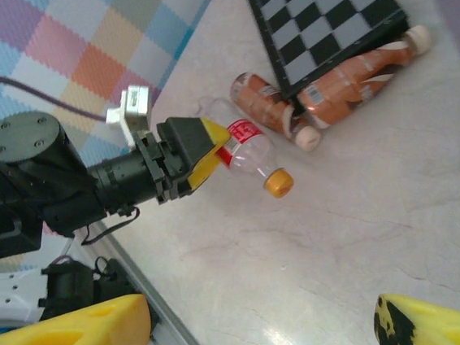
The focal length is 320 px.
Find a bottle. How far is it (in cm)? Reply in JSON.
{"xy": [358, 79], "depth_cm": 37.9}
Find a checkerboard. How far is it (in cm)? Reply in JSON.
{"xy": [311, 32], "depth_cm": 45.9}
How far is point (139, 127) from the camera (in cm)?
36.4
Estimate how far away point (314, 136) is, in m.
0.421
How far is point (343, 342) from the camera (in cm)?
34.4
